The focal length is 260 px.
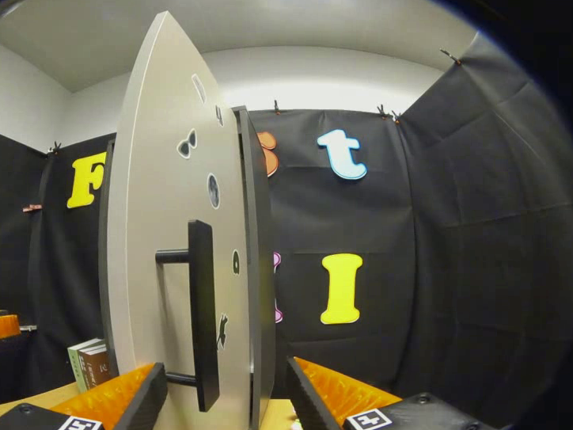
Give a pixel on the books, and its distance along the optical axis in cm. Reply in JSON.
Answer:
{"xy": [90, 362], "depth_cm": 44.7}

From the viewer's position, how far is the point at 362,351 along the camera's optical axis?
2.807 feet

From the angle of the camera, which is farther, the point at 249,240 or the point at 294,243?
the point at 294,243

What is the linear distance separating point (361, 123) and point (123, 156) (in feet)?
3.82

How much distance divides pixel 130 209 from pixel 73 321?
1187 mm

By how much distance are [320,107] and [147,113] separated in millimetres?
1160

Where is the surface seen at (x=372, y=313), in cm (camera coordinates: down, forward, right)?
(41.4, 89.4, 36.0)

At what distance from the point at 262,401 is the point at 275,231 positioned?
66.3cm

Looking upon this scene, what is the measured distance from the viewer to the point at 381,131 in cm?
109.6

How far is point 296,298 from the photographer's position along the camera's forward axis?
0.90 metres

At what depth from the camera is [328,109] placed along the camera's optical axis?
112.4 centimetres

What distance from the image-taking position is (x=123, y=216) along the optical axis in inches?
5.04

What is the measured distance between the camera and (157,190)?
17.0cm

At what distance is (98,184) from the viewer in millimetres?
951

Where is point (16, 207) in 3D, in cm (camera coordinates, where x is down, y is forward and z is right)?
(-11.7, 73.1, -131.9)

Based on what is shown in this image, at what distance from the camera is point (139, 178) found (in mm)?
147

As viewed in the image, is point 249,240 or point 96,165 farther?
point 96,165
